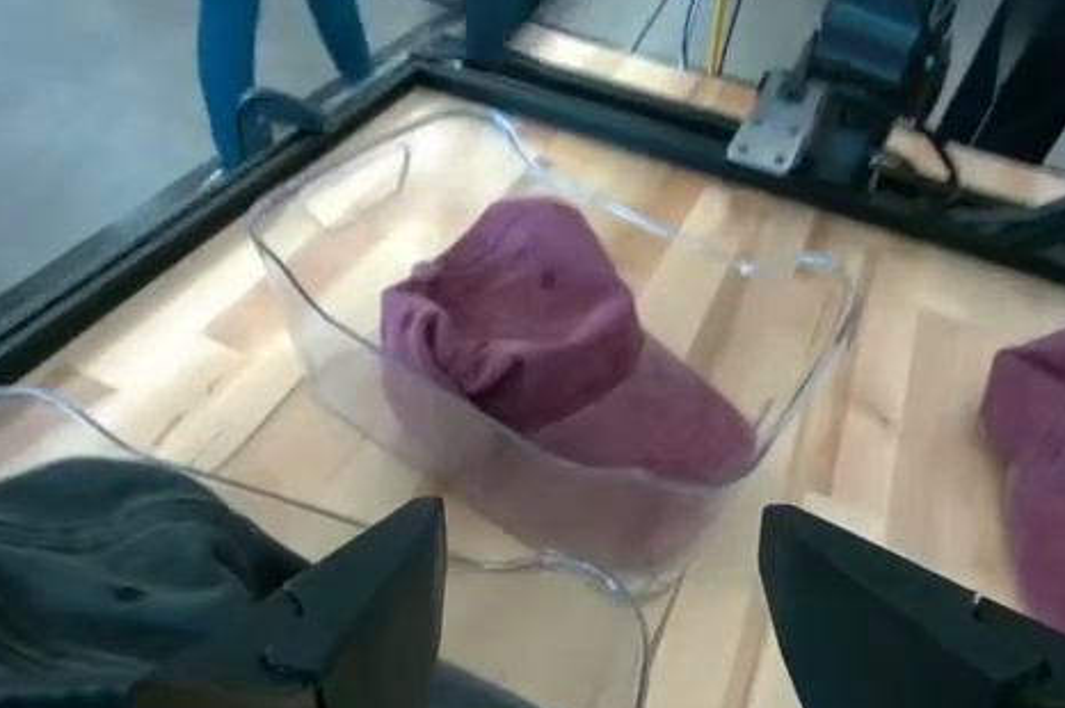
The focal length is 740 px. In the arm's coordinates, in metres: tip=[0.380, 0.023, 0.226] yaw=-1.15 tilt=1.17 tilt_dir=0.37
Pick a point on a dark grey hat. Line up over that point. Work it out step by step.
Dark grey hat: at (60, 569)
Where the gripper would land: below the image
Offset right in the image ≈ -0.141 m
Offset up in the image ≈ 0.057 m
Image right, in the arm's axes = (cos(yaw), sin(yaw)) = (cos(-1.15), sin(-1.15)) = (0.408, -0.913)
Image up, in the arm's axes = (-sin(yaw), cos(yaw)) = (0.913, 0.408)
Move = offset right × image right + offset up × image up = -0.141 × (0.408, -0.913) + 0.057 × (0.913, 0.408) = (-0.005, 0.152) m
New position = tip + move = (0.380, 0.023) + (-0.005, 0.152) = (0.375, 0.175) m
Distance to move = √((-0.005)² + 0.152²) = 0.152 m
Lined up before moving (within 0.02 m)? 0.152 ≥ 0.02, so no
